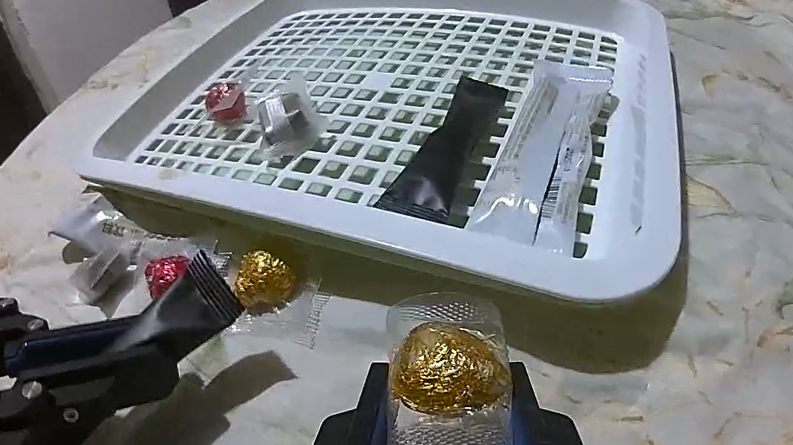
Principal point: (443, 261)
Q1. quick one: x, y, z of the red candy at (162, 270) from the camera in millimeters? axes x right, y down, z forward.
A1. (-115, 5, 164)

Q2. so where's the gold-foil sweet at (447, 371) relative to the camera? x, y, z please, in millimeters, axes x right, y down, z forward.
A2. (1, 25, 101)

